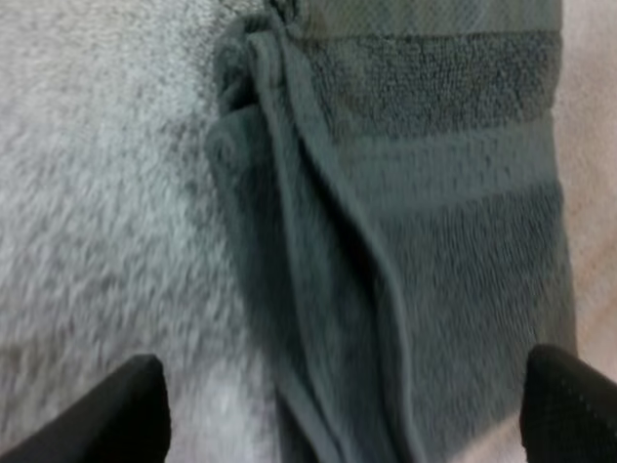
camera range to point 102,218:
142 millimeters
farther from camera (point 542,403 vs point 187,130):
point 187,130
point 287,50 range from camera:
171 millimeters
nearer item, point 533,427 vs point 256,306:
point 533,427
